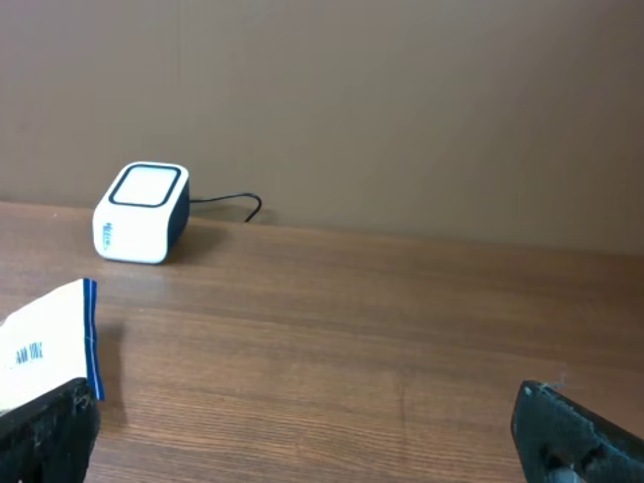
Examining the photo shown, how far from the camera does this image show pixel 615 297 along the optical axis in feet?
1.697

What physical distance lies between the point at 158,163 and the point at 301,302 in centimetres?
27.0

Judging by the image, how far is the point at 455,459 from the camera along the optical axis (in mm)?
301

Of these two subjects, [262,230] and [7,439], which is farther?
[262,230]

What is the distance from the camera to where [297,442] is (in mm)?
301

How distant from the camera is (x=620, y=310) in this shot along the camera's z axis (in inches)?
19.44

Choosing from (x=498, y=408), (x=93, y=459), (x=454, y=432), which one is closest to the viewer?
(x=93, y=459)

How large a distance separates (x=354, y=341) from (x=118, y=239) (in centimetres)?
29.2

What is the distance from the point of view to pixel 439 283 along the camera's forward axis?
1.684 ft

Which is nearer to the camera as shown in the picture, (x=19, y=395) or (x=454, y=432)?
(x=19, y=395)

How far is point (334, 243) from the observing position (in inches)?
23.15

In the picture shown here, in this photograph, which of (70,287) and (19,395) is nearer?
(19,395)

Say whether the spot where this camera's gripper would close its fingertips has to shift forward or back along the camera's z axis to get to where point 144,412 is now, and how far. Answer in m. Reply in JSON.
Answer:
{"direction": "forward", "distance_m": 0.217}

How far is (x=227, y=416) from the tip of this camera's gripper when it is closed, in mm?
249

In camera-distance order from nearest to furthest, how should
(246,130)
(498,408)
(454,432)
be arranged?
(454,432) → (498,408) → (246,130)

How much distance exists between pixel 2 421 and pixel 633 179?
2.304ft

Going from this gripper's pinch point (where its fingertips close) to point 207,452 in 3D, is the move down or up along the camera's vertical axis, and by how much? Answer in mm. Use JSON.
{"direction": "down", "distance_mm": 107}

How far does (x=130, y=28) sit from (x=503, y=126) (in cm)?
49.2

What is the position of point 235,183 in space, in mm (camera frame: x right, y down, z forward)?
(-124, -84, 622)

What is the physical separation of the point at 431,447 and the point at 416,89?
0.418 meters

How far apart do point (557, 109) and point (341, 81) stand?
27.3cm

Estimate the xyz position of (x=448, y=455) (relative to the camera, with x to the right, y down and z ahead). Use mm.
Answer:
(87, 148, 303)

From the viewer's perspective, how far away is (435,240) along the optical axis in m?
0.622

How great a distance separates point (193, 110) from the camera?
1.902ft

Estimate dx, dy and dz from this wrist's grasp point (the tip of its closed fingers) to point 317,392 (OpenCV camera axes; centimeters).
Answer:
(0.0, 8.5, 25.1)

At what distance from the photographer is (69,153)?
61.7cm

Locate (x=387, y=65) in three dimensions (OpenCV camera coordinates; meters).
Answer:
(0.081, -0.219, 0.542)
